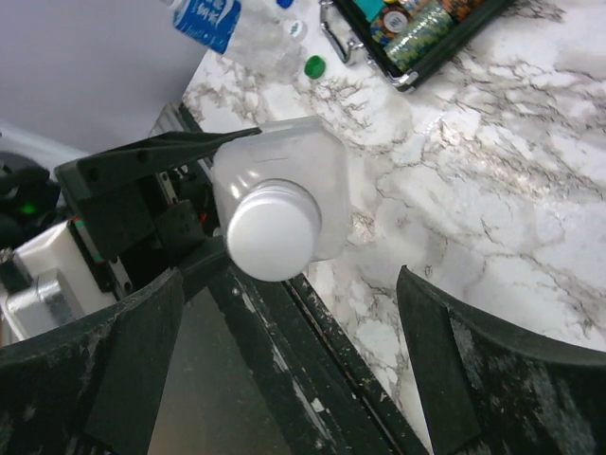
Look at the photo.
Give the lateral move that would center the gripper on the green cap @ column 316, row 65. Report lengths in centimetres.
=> 2.5 to the right
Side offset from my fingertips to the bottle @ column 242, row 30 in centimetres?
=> 7.2 to the left
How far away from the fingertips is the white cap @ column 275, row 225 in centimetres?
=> 2.4
